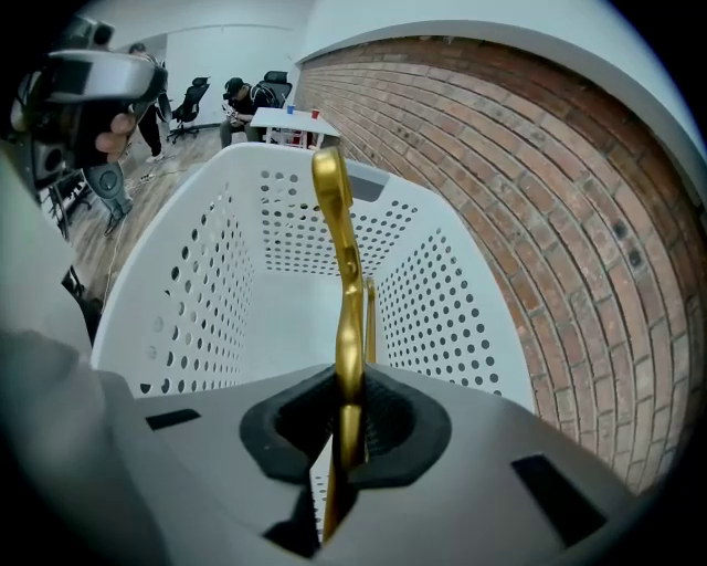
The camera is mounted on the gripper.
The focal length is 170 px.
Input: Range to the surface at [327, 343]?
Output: 0.246m
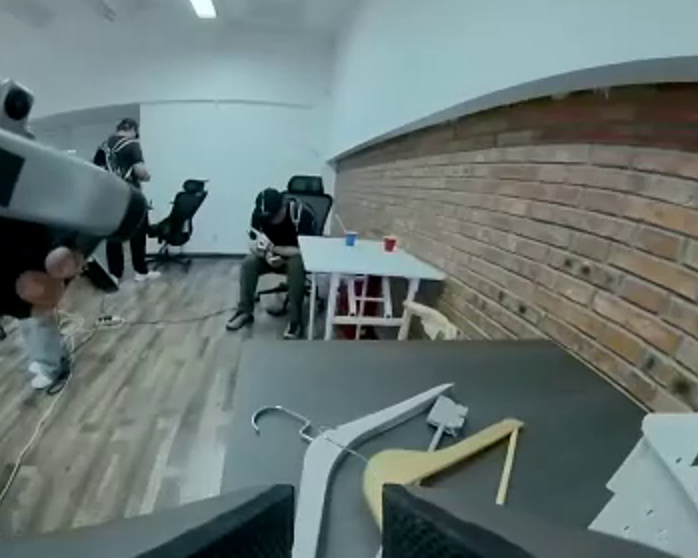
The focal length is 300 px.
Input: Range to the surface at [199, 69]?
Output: 3.321m
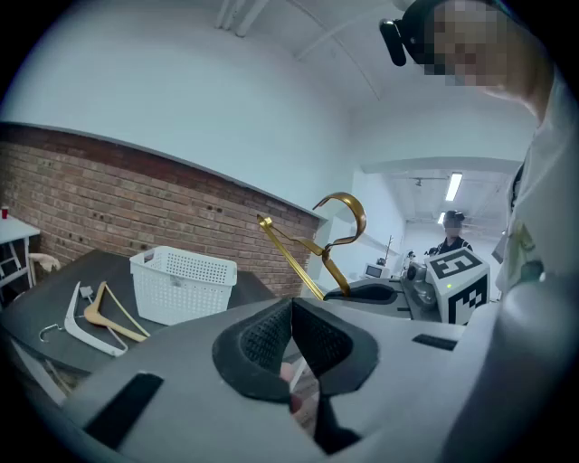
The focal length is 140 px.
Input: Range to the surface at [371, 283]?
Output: 0.175m
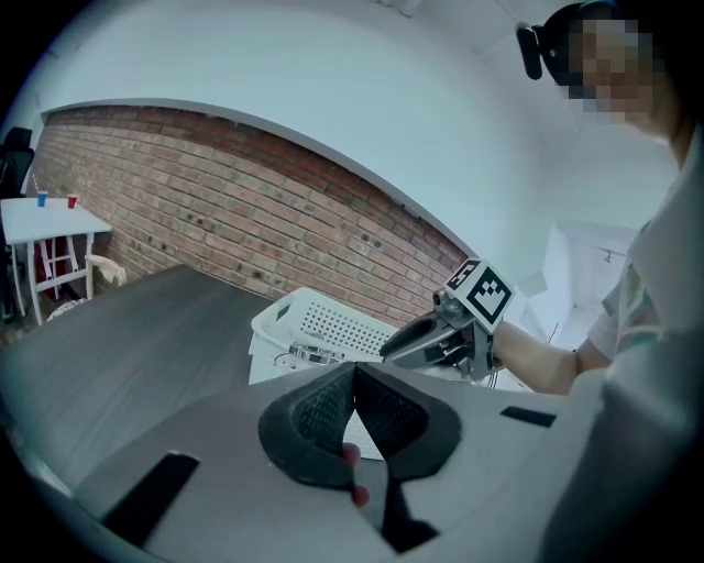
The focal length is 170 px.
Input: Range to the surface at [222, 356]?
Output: 0.317m
